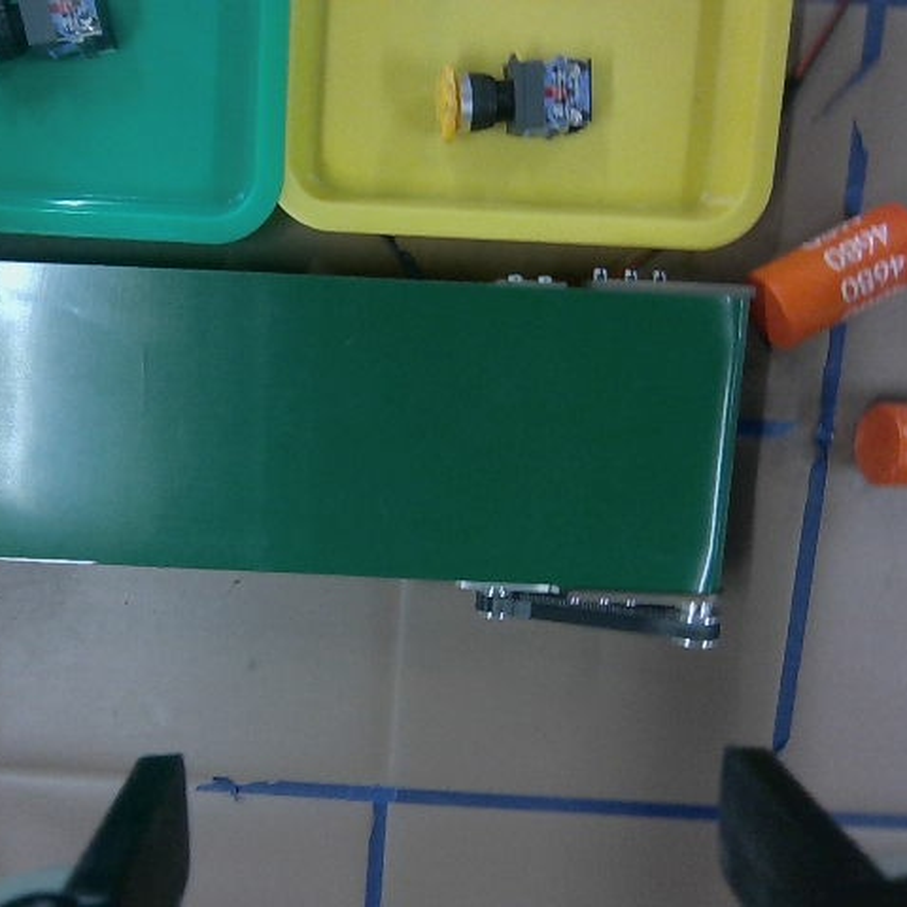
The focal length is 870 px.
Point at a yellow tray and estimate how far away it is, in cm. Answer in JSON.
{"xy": [671, 165], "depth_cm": 47.5}
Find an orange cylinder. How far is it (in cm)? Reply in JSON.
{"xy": [877, 254], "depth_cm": 43.8}
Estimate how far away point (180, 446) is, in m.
0.429
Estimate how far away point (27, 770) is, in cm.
53.3
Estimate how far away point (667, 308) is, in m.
0.417
